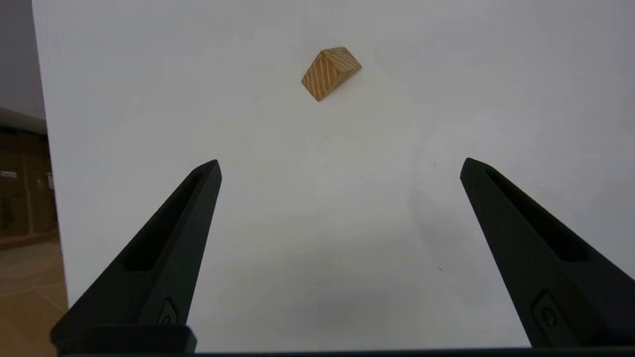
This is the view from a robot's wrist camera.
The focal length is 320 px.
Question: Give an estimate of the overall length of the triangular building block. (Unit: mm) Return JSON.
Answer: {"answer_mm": 47}

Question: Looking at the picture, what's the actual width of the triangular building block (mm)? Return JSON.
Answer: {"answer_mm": 29}

